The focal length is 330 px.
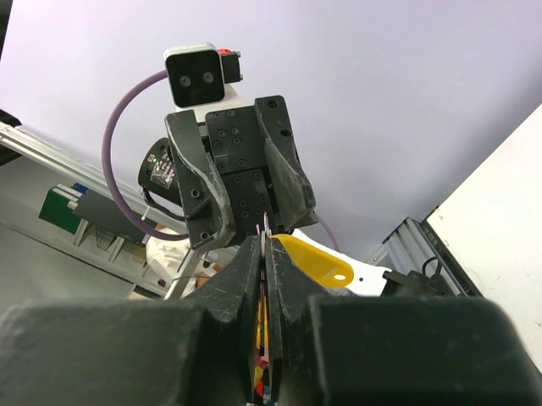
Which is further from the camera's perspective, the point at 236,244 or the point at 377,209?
the point at 377,209

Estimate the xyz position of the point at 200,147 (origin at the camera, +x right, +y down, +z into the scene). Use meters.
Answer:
(-0.044, -0.034, 0.211)

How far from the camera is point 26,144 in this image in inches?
27.27

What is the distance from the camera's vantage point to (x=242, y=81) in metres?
0.64

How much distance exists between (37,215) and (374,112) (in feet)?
10.46

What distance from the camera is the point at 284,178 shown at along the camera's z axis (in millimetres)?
197

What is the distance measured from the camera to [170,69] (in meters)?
0.24

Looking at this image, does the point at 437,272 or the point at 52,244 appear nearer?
the point at 437,272

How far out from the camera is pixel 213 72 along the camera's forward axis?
0.26 m

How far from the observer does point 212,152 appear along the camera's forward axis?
0.24 meters

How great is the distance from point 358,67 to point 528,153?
0.34 m

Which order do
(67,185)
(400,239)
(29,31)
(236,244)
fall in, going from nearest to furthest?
(236,244)
(29,31)
(400,239)
(67,185)

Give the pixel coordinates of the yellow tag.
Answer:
(315, 260)

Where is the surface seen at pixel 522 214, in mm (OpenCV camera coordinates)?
(411, 20, 534)

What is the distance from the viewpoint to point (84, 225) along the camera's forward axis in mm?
2812

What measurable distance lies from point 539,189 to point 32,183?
3.52 m

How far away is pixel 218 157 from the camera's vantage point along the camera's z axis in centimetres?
23.6

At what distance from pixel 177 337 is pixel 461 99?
76.4 cm
